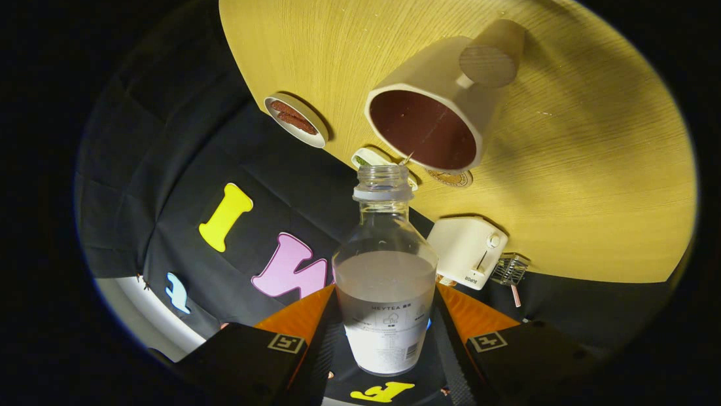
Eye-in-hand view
Estimate how far from the lens the spot at pixel <299, 304> is.
A) 0.039 m
B) 0.113 m
C) 0.066 m
D) 0.193 m
B)
Tell which is farther away: the spot at pixel <265, 64> or the spot at pixel <221, 210>.
A) the spot at pixel <265, 64>
B) the spot at pixel <221, 210>
B)
Camera distance of the spot at pixel <478, 162>?
A) 0.139 m
B) 0.075 m
A)
i need the depth for the spot at pixel <512, 194>
A) 0.585 m
B) 1.085 m
C) 0.170 m
D) 0.315 m
D)
Guess how far the spot at pixel <534, 297> is from the lens.
A) 0.672 m
B) 0.315 m
C) 0.148 m
A)
How much distance separates the camera from the spot at pixel <372, 135>?
A) 0.270 m
B) 0.418 m
B)
